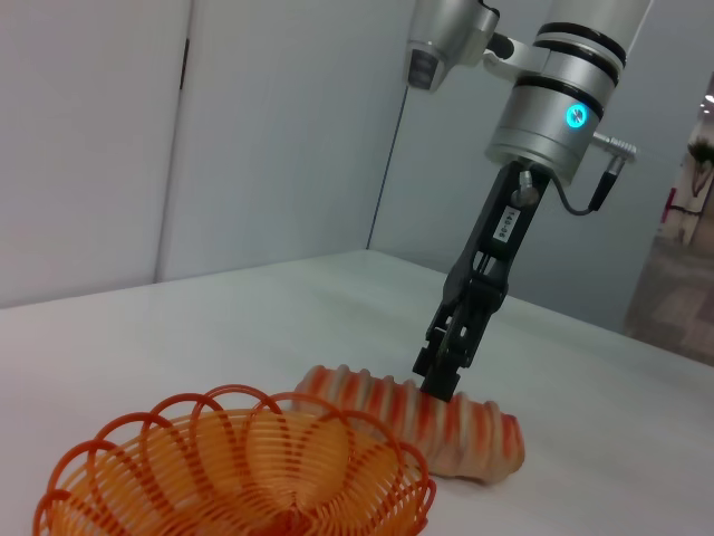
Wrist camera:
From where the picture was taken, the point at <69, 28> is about 0.499 m away.
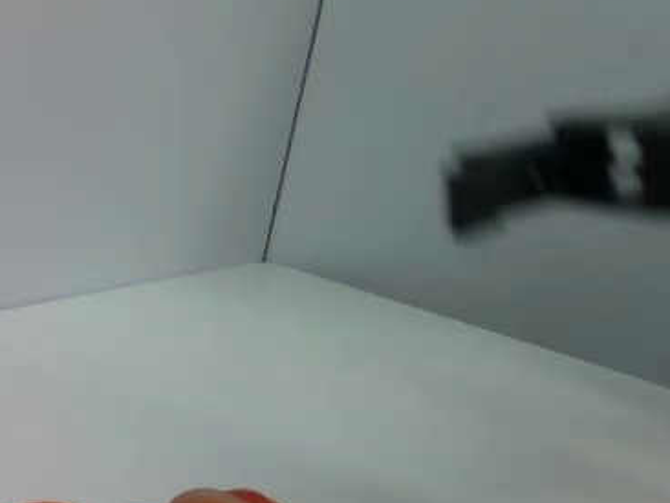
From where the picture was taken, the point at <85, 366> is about 0.621 m away.
